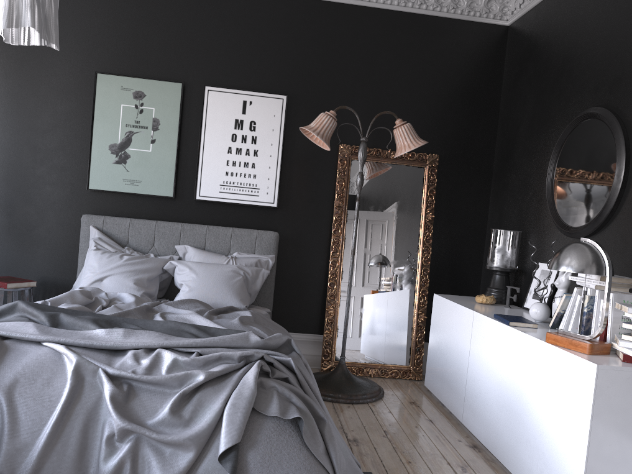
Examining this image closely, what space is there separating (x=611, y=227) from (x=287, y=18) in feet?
11.1

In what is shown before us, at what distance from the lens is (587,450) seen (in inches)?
101

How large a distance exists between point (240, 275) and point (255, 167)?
44.5 inches

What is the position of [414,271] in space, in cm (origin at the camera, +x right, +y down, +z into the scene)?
(96, 34, 534)

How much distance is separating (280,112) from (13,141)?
8.02 ft

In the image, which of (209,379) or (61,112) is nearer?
(209,379)

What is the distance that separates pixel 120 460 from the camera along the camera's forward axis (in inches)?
93.5

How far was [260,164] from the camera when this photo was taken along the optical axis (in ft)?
17.1

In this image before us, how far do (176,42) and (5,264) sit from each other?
2584 mm

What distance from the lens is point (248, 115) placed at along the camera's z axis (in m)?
5.19

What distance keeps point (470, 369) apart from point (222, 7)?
387cm

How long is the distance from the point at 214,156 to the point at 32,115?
1674 mm

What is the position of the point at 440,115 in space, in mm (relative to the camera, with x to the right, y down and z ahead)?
(1226, -1189, 5433)

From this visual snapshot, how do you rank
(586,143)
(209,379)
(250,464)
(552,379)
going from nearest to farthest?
(250,464)
(209,379)
(552,379)
(586,143)

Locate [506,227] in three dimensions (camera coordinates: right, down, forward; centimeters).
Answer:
(176, -9, 509)

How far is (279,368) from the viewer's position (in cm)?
285

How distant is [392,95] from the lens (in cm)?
538

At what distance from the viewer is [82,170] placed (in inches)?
201

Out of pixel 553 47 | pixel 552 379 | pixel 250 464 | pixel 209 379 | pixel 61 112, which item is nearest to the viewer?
pixel 250 464

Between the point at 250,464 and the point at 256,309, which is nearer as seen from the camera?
the point at 250,464

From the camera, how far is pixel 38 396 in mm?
2496

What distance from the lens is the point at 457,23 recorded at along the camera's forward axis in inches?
213

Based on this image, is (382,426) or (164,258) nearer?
(382,426)
